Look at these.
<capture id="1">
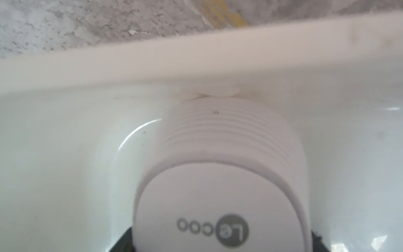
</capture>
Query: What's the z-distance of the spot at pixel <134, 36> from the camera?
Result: It's 10.7 cm away.
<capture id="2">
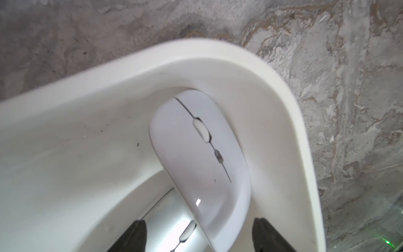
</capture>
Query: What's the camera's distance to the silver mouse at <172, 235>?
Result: Its depth is about 12.3 cm.
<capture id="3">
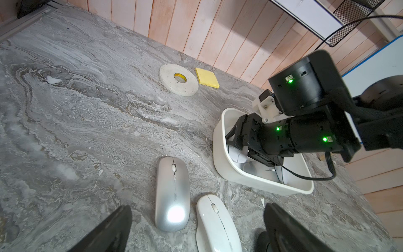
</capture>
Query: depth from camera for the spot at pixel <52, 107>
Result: 23.9 cm from the camera.
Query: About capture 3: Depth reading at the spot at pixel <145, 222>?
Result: About 20.4 cm.
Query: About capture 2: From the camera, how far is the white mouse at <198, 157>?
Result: Depth: 9.9 cm.
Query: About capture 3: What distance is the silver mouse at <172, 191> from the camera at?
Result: The depth is 21.8 cm.
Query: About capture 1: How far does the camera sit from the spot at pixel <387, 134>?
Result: Roughly 8.8 cm from the viewpoint.
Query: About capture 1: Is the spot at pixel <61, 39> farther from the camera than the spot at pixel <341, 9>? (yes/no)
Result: yes
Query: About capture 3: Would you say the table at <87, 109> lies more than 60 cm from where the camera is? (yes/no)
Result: no
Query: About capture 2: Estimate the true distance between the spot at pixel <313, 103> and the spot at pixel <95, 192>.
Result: About 19.6 cm.
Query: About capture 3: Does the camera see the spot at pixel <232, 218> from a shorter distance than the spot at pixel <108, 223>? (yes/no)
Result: no
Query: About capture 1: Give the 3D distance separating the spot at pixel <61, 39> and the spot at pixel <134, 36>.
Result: 3.7 cm
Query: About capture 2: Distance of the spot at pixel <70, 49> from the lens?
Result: Its depth is about 9.4 cm.
